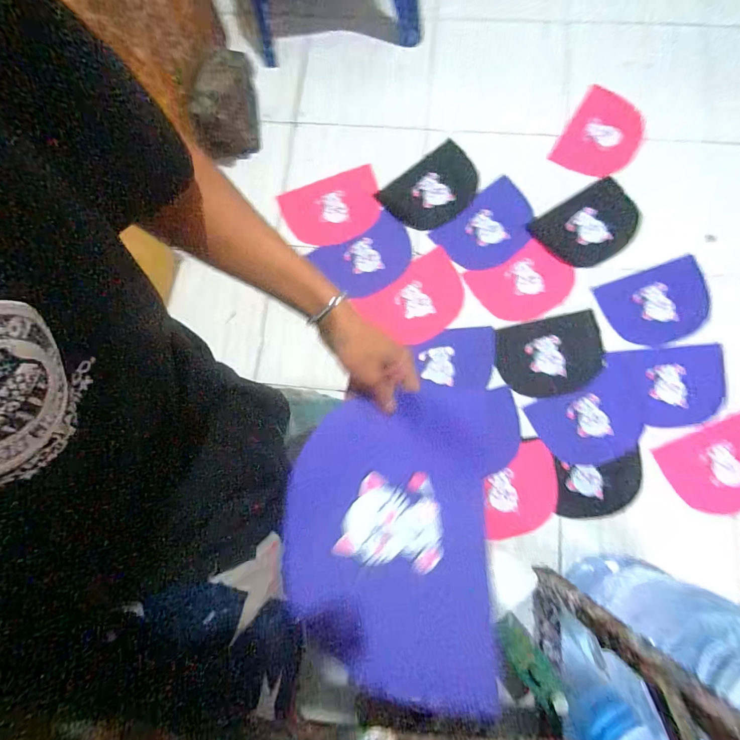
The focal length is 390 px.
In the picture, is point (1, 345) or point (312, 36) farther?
point (312, 36)

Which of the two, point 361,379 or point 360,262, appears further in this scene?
point 360,262

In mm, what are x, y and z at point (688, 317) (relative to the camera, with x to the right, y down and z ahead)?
(843, -139, 1023)

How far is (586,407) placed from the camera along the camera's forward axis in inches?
38.97

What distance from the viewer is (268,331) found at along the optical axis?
1.144 metres

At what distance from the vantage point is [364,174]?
3.726 ft

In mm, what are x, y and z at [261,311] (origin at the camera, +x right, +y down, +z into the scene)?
(-314, -170, 1121)

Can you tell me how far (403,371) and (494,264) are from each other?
808 millimetres

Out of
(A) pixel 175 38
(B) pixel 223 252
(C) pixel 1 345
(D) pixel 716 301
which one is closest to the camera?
(C) pixel 1 345

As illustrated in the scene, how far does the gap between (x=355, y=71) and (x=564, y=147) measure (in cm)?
86.2

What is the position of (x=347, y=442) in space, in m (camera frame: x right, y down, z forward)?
(-0.058, 0.186, 0.996)

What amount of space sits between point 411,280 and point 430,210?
0.222 m

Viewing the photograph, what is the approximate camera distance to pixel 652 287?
3.398 feet

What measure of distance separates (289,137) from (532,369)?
1036 mm

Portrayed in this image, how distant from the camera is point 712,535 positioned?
0.895m

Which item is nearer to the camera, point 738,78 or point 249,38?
point 249,38

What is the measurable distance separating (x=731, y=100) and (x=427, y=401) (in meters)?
1.723

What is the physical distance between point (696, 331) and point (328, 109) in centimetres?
159.3

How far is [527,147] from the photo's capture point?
114.4cm

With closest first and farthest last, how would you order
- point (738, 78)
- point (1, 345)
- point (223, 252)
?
point (1, 345)
point (223, 252)
point (738, 78)

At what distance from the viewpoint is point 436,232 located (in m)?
1.109

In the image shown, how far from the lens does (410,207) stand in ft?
3.684

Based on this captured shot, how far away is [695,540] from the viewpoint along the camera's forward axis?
2.916ft
